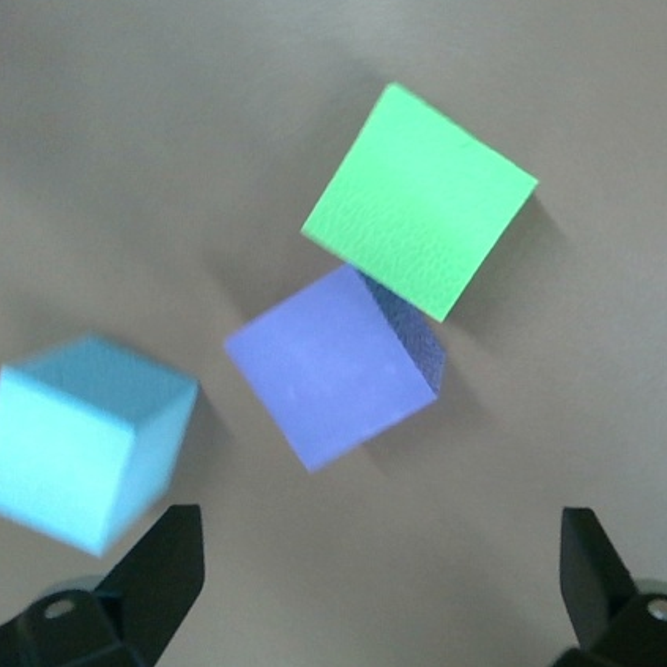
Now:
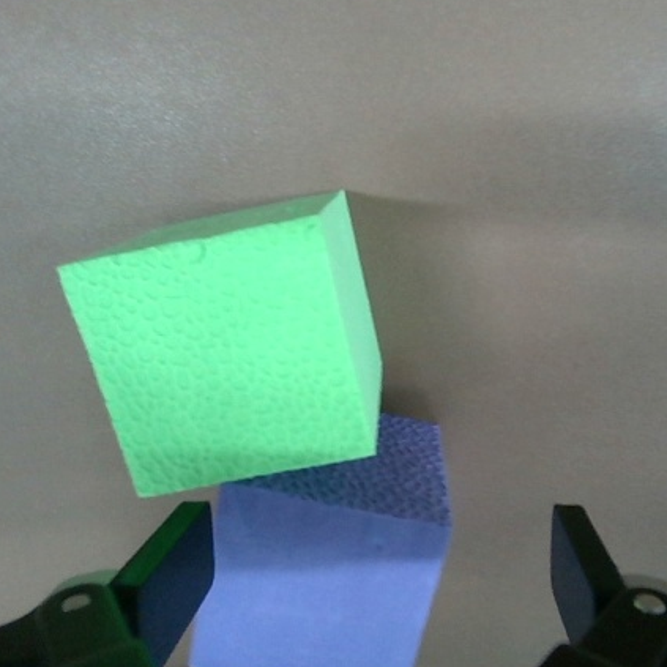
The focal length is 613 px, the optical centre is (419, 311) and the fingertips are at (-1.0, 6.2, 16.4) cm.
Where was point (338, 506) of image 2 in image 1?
[393, 332]
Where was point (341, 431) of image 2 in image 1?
[437, 293]
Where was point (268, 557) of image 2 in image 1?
[329, 325]
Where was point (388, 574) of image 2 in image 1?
[375, 393]
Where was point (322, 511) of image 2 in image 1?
[382, 327]
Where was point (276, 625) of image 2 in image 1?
[291, 366]
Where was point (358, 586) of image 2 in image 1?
[353, 386]
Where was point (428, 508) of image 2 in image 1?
[430, 379]
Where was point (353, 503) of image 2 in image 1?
[400, 338]
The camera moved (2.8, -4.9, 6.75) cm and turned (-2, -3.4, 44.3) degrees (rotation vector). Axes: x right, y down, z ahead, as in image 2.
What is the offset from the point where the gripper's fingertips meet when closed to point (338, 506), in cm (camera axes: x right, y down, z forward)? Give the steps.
Same point in image 1: (393, 332)
Lens distortion: small
Corrected for the turn = (393, 332) rotated by (2, 3.4, -44.3) degrees = (440, 311)
Parallax in y = 311 - 506 = -195 px
Pixels from centre = 311 - 311 = 0 px
Depth = (focal length × move down - pixels from centre × move ahead) / parallax = (613 × (-4.9) - 0 × 6.75) / (-195) = (-3003.7 - 0) / (-195) = -3003.7 / (-195) = 15.4 cm
Right of the camera = (x - centre x) × depth / focal length = (338 - 419) × 15.4 / 613 = -2.0 cm
Down from the camera = (y - centre y) × depth / focal length = (506 - 311) × 15.4 / 613 = 4.9 cm
From the fingertips = (right, down, depth) - fingertips = (-2.0, 4.9, 15.4) - (-1.0, 6.2, 16.4) = (-1.0, -1.3, -1.0) cm
Is that point where the fingertips would close? maybe
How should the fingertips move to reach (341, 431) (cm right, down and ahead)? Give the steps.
Same point in image 1: (437, 293)
Lens distortion: small
Corrected for the turn = (437, 293) rotated by (2, 3.4, -44.3) degrees = (444, 253)
Parallax in y = 253 - 431 = -178 px
Pixels from centre = 253 - 311 = -58 px
Depth = (focal length × move down - pixels from centre × move ahead) / parallax = (613 × (-4.9) - (-58) × 6.75) / (-178) = (-3003.7 - (-391.5)) / (-178) = -2612.2 / (-178) = 14.7 cm
Right of the camera = (x - centre x) × depth / focal length = (341 - 419) × 14.7 / 613 = -1.9 cm
Down from the camera = (y - centre y) × depth / focal length = (431 - 311) × 14.7 / 613 = 2.9 cm
From the fingertips = (right, down, depth) - fingertips = (-1.9, 2.9, 14.7) - (-1.0, 6.2, 16.4) = (-0.9, -3.3, -1.7) cm
Is that point where the fingertips would close? no
